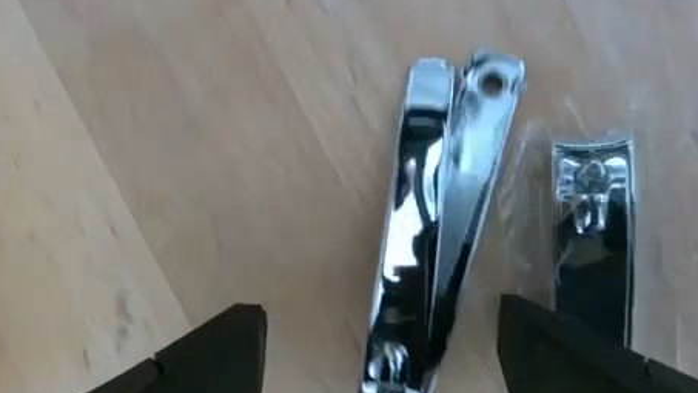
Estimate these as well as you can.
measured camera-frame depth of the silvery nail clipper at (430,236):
101 millimeters
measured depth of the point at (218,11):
109 millimeters
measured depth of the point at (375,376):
104 millimeters
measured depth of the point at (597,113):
104 millimeters
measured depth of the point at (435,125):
101 millimeters
